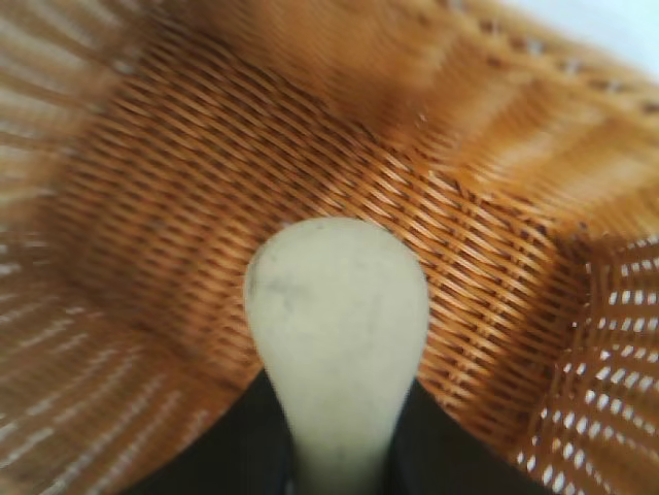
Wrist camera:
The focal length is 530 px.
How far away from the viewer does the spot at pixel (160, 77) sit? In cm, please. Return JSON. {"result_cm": 21.3}
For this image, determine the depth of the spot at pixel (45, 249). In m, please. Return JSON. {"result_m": 0.211}
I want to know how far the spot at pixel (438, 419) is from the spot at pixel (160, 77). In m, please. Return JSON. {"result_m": 0.180}
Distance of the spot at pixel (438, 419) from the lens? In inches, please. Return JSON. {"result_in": 3.3}
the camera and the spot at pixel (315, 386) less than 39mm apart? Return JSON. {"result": false}
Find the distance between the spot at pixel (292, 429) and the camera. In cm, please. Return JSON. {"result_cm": 8.0}
